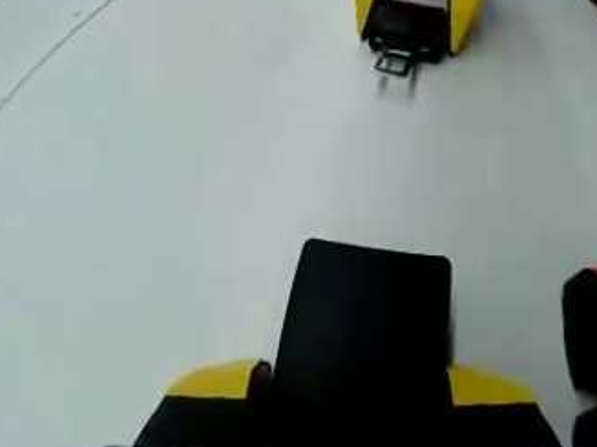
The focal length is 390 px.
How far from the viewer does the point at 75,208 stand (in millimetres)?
203

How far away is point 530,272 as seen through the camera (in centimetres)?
16.0

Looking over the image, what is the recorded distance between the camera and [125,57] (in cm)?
29.5

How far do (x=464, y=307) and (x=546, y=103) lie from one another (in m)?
0.175

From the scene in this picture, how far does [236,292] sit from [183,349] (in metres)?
0.035

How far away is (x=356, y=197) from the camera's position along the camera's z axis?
0.193 metres

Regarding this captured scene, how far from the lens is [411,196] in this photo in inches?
7.53

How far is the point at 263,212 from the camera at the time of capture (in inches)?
7.58

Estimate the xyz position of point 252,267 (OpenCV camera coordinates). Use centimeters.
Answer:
(-2.1, 2.0, 17.6)

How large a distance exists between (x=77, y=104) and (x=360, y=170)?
0.226 m

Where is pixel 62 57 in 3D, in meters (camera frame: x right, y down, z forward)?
(-0.244, -0.157, 0.315)

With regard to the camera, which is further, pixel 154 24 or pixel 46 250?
pixel 154 24

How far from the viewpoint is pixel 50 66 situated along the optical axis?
30.8 centimetres

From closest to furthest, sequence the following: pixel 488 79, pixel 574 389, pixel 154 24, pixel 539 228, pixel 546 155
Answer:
pixel 574 389 → pixel 539 228 → pixel 546 155 → pixel 488 79 → pixel 154 24

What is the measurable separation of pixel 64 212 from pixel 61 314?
0.065m

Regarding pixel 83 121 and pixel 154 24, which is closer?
pixel 83 121

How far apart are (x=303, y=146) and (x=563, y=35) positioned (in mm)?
298

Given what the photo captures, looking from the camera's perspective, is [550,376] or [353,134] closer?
[550,376]

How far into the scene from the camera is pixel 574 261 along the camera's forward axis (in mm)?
160

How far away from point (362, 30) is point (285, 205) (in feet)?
0.491

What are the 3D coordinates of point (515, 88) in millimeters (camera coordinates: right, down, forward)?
(156, -96, 237)

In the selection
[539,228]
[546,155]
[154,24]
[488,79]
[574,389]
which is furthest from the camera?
[154,24]

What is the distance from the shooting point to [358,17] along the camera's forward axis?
250 mm
